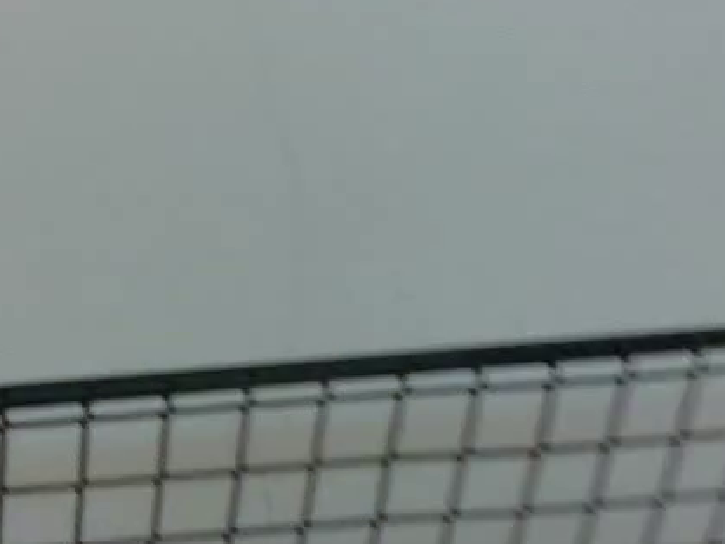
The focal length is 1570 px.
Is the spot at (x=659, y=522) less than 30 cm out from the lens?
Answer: no
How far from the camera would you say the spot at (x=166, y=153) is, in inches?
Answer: 15.0 in
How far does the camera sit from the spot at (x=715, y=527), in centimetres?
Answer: 51.5 cm
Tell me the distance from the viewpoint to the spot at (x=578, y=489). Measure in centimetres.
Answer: 49.5 cm
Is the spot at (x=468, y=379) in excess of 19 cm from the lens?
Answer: yes
